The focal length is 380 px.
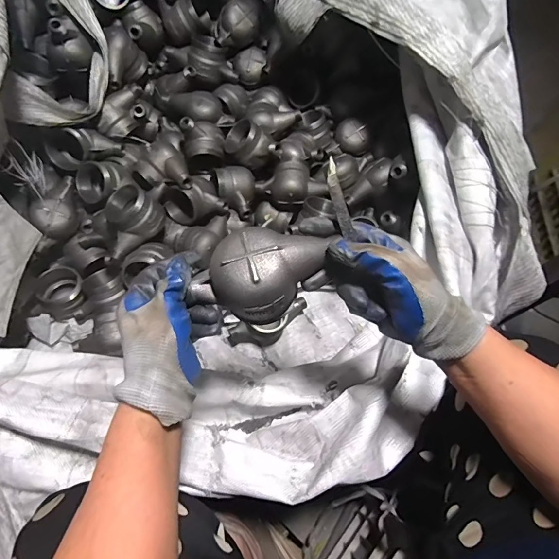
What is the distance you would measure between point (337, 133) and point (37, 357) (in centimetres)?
70.1

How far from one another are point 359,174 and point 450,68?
0.258 metres

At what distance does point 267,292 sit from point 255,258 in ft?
0.103

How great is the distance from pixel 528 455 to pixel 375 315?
0.162 meters

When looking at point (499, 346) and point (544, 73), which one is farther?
point (544, 73)

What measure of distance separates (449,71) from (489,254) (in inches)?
10.67

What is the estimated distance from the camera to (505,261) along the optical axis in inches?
23.74

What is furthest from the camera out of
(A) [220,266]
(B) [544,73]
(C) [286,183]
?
(B) [544,73]

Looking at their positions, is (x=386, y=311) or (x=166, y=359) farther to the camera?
(x=386, y=311)

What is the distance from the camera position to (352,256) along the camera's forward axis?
32.4cm

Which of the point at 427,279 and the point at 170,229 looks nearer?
the point at 427,279

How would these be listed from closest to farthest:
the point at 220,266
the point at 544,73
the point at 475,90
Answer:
the point at 220,266, the point at 475,90, the point at 544,73

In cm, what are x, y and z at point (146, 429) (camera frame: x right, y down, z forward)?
(-9.6, 10.8, 27.2)

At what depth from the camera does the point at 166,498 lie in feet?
0.886

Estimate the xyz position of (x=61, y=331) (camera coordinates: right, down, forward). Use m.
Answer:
(-0.414, 0.098, 0.717)

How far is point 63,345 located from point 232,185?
0.444 m

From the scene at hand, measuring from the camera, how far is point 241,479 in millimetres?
438

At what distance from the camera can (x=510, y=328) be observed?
92.3 centimetres

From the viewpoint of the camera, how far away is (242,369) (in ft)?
2.394

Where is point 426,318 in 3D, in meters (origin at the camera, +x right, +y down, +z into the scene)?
(0.124, 0.033, 0.318)

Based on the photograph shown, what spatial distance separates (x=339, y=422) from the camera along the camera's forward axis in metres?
0.473

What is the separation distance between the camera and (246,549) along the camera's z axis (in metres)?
0.556

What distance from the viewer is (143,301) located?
32.9cm
